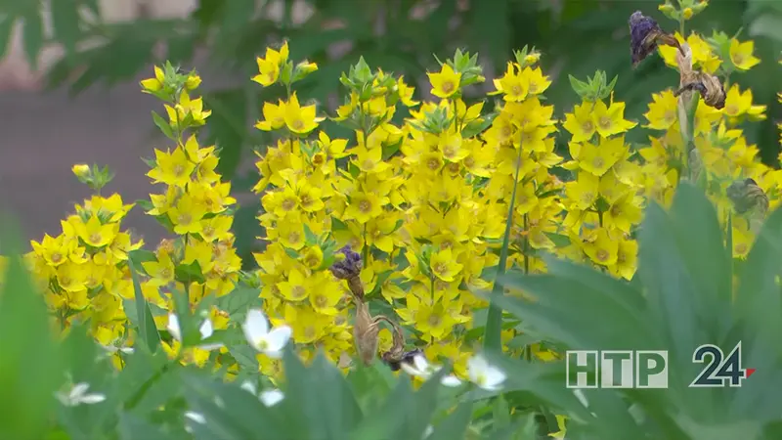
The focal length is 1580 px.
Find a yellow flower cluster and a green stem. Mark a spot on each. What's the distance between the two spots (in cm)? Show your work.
Yellow flower cluster: pixel (188, 217), depth ≈ 112.4 cm
Green stem: pixel (500, 270), depth ≈ 95.6 cm
Gap across the image ≈ 21.4 cm
Depth gap = 112.4 - 95.6 = 16.8 cm
Straight-line distance = sqrt(gap across the image^2 + depth gap^2) = sqrt(21.4^2 + 16.8^2) = 27.2 cm
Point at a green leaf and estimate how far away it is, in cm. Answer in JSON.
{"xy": [704, 258], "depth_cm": 83.4}
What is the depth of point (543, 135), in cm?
112.0
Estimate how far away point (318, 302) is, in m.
1.032
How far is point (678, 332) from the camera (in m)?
0.826
